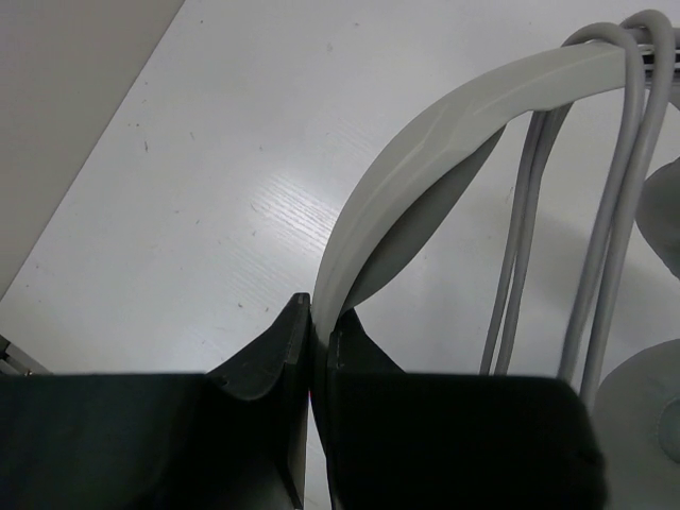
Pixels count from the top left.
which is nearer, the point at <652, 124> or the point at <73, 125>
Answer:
point at <652, 124>
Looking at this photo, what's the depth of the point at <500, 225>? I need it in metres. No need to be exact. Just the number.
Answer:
0.37
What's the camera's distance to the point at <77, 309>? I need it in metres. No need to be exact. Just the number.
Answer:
0.41
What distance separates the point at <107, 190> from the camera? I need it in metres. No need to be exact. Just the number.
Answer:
0.41
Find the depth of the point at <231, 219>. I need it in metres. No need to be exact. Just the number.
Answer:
0.39
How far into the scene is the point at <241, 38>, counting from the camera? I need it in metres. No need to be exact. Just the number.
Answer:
0.40
